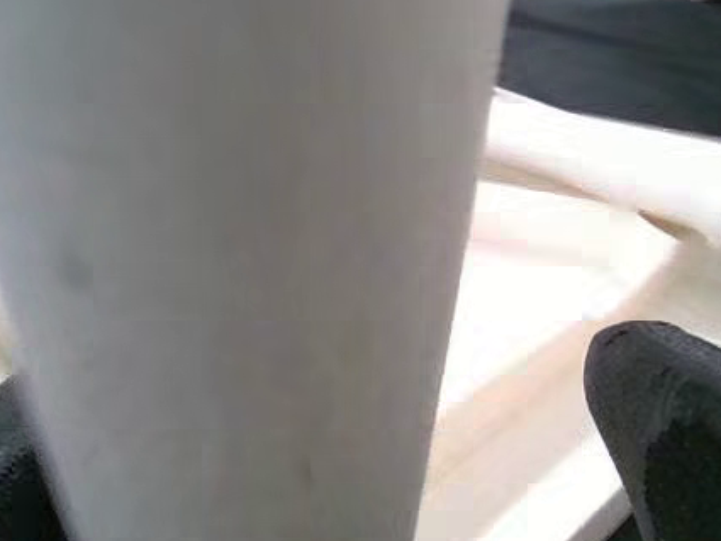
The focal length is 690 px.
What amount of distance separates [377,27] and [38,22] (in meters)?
0.023

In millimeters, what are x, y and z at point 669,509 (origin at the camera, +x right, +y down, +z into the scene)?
(34, 26, 78)

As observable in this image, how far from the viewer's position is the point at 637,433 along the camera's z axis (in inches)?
3.37

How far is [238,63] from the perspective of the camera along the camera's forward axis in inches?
1.87

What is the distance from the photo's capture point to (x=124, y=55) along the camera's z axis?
0.047m

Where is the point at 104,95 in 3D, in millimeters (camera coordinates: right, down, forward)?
(-18, -12, 48)

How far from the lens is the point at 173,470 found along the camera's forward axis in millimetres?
56

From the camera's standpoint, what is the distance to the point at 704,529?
73mm

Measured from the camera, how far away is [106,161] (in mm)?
50

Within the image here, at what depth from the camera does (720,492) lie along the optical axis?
7.1 centimetres

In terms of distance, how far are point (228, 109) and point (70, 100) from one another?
0.037 ft

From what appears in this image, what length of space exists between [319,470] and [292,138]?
0.028 m

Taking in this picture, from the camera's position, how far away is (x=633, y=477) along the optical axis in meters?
0.085

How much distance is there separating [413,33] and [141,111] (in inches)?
0.78

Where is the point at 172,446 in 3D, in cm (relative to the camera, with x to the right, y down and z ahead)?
(-1.5, 1.4, 5.5)

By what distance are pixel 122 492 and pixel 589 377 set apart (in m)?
0.067

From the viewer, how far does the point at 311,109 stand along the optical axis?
49 millimetres
